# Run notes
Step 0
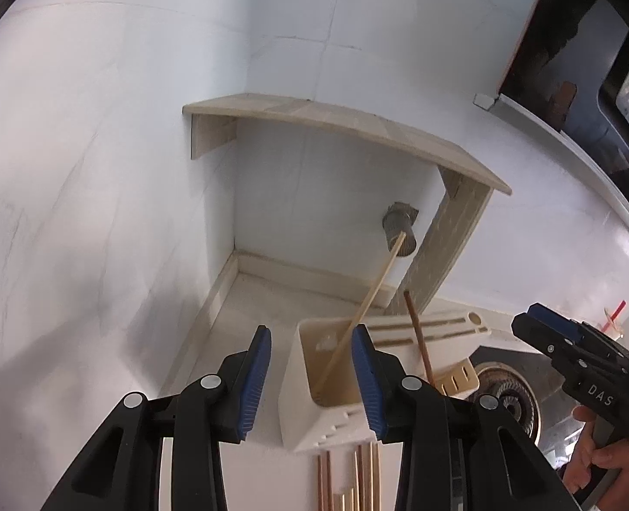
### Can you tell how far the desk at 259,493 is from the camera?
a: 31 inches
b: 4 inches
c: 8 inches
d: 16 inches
c

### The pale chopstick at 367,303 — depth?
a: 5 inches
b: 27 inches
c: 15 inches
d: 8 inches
d

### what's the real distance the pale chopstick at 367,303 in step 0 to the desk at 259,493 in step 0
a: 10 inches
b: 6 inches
a

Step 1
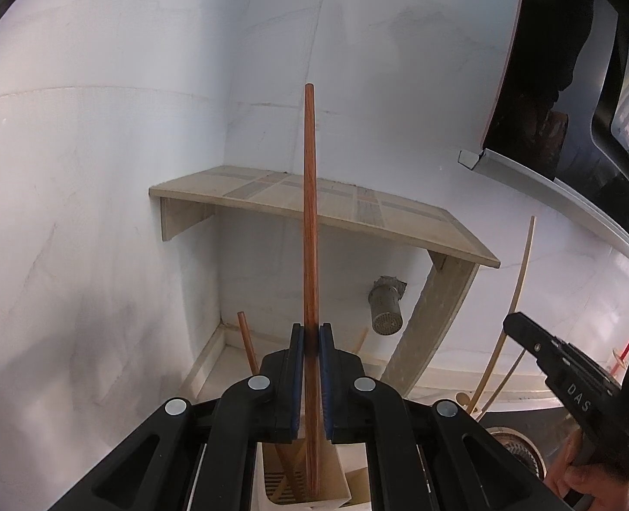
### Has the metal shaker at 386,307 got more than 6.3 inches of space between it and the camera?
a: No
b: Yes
b

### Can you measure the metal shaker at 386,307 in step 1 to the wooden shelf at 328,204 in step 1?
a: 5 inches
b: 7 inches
b

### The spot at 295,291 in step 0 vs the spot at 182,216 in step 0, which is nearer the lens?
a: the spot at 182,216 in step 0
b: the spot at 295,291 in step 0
a

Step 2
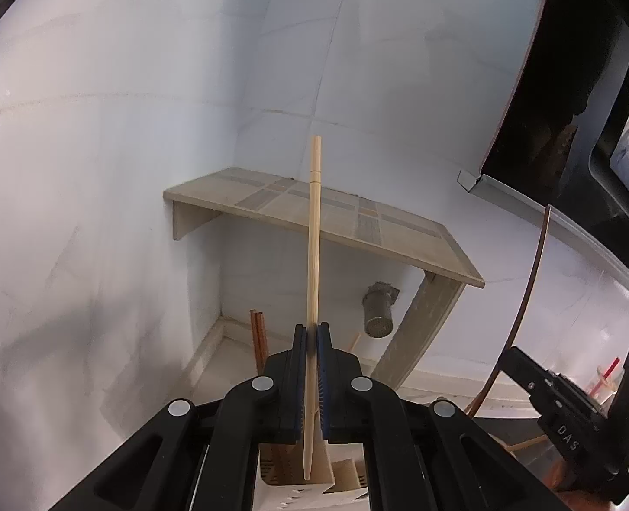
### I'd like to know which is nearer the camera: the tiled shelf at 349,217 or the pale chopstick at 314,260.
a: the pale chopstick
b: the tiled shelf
a

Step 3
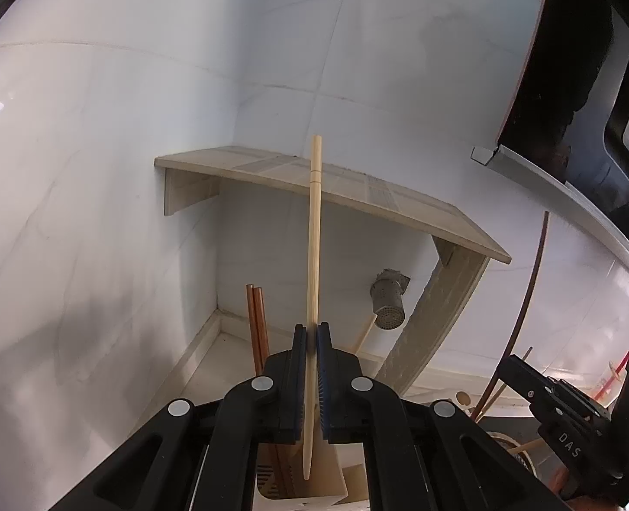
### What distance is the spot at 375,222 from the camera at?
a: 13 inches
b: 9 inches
a

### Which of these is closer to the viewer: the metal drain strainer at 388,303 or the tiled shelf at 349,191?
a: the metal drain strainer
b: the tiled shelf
b

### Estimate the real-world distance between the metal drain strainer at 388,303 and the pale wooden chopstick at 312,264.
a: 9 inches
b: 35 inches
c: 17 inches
a

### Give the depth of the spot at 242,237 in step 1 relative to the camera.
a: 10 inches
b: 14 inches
b

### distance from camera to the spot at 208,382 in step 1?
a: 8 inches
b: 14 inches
b

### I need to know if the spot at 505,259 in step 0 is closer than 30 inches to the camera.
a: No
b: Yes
b

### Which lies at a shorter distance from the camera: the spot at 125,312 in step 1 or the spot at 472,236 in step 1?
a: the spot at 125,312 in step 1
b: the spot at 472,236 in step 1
a

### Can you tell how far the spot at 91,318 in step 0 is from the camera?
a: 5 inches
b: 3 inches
a

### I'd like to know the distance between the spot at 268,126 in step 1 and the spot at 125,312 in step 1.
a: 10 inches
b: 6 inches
a

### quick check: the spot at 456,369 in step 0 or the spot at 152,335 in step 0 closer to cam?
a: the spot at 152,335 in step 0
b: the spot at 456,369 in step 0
a

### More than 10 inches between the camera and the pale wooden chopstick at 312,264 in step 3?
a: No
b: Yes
a

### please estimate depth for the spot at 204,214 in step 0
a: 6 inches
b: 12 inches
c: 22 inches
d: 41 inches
b

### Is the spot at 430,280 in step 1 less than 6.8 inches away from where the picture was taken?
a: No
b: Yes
a

